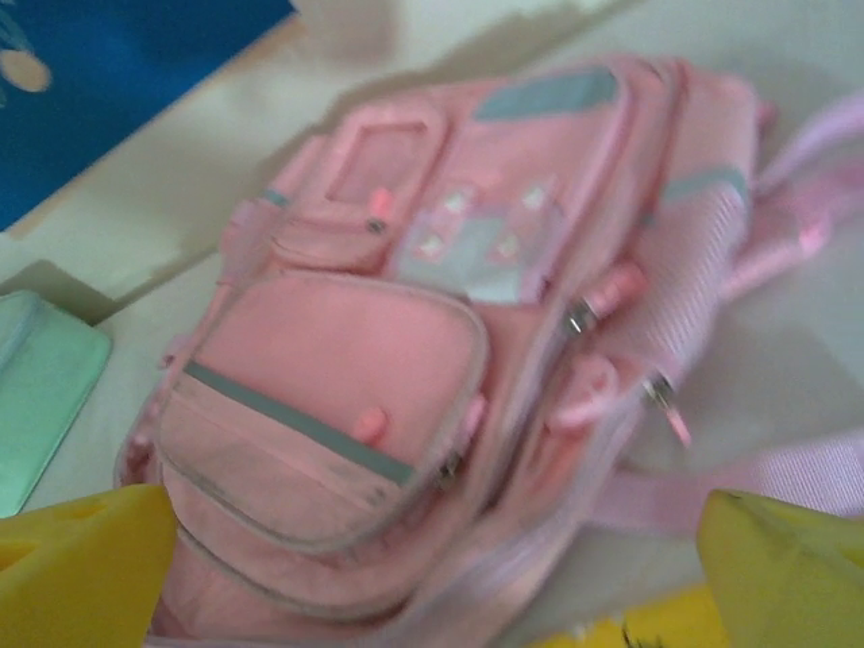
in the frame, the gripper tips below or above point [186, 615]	Above.
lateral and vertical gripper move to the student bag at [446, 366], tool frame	5 millimetres to the right and 61 millimetres down.
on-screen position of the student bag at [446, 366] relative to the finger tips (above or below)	Above.
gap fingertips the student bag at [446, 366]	163 millimetres.
